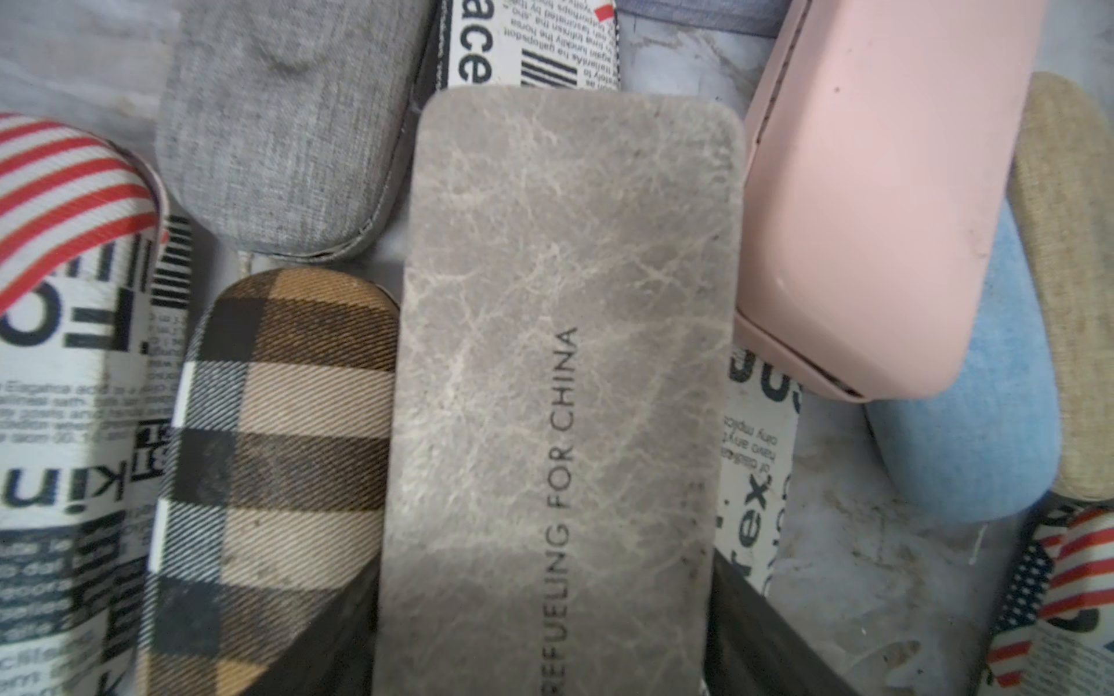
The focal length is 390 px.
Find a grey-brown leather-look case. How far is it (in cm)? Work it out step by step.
Location: (561, 300)
Endpoints: (396, 386), (721, 411)
Span in the image = sqrt((721 - 396)**2 + (411 - 386)**2) = 326 px
Actual span ~ 6.3 cm
Distance from the camera = focal length * actual span / span in the image = 390 * 6.3 / 326 = 7.5 cm
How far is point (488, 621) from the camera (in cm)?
7.4
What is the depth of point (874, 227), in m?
0.10
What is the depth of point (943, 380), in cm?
10.0
